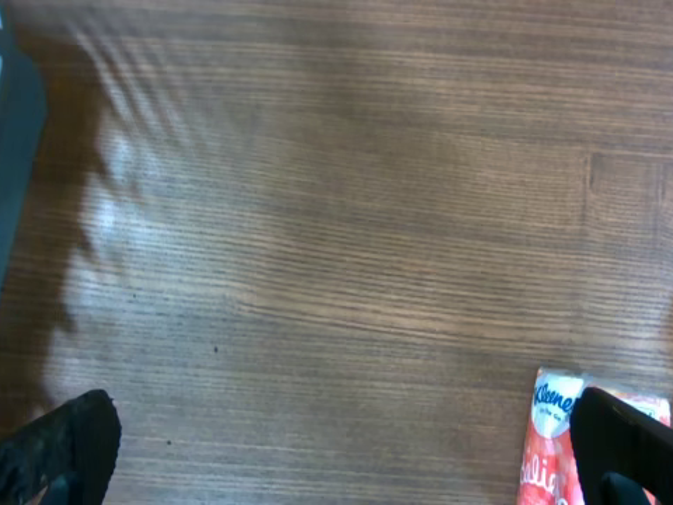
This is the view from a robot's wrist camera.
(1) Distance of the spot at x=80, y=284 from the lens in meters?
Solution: approximately 0.213 metres
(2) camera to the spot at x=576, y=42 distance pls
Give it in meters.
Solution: approximately 0.229 metres
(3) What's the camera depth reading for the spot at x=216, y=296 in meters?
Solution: approximately 0.212 metres
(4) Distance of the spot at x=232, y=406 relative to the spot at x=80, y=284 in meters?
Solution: approximately 0.091 metres
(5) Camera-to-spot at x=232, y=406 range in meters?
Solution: approximately 0.204 metres
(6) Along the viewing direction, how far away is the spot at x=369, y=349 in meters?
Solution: approximately 0.207 metres
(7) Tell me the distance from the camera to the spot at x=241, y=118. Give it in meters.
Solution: approximately 0.224 metres
